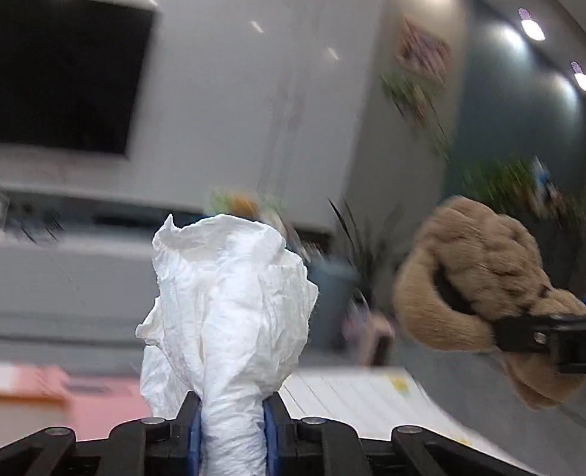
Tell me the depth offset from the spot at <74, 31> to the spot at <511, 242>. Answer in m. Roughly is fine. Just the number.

-1.3

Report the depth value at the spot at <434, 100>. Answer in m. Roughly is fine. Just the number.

2.6

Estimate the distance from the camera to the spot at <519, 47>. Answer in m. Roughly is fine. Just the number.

2.9

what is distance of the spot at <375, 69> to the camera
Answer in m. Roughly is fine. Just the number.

2.3

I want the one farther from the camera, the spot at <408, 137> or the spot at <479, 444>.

spot at <408, 137>

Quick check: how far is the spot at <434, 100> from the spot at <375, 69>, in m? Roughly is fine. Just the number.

0.5

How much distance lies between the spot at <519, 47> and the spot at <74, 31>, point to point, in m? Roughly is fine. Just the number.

3.0

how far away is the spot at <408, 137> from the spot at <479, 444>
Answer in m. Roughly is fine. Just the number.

2.1

